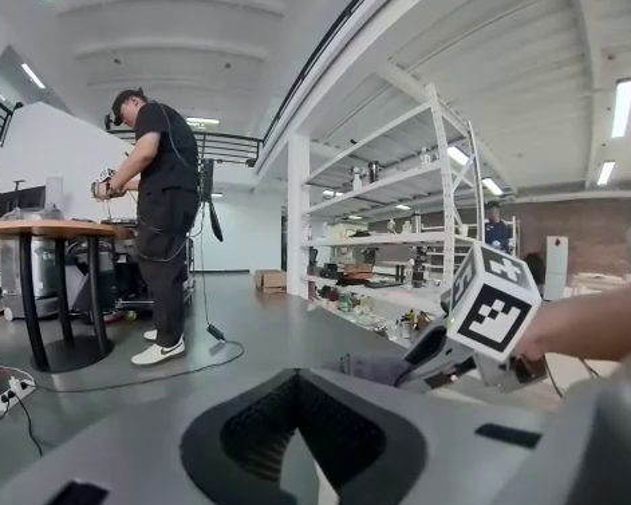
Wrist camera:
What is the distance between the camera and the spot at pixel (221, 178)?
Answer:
431.4 cm.
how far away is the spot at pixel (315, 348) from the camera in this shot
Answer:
117.8 cm.
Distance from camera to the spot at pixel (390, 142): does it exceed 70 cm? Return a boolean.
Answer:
True
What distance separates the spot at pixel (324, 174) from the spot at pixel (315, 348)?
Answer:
190.0 cm.
